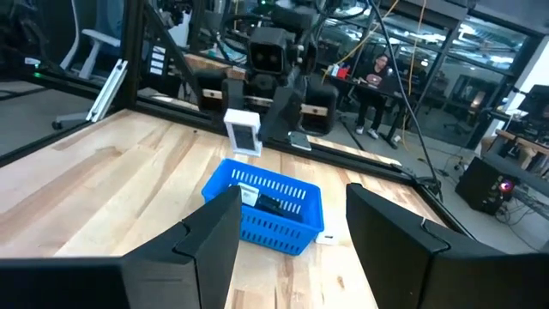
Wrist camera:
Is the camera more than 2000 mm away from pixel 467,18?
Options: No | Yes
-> Yes
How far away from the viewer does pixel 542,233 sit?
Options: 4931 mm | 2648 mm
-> 2648 mm
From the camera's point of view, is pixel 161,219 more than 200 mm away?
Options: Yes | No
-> Yes
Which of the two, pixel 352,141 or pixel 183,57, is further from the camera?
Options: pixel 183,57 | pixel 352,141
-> pixel 352,141
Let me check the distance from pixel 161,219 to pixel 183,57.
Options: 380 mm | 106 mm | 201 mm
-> 380 mm
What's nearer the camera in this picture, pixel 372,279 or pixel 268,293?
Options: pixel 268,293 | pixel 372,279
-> pixel 372,279
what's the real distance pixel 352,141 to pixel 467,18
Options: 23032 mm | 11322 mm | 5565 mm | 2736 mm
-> 2736 mm
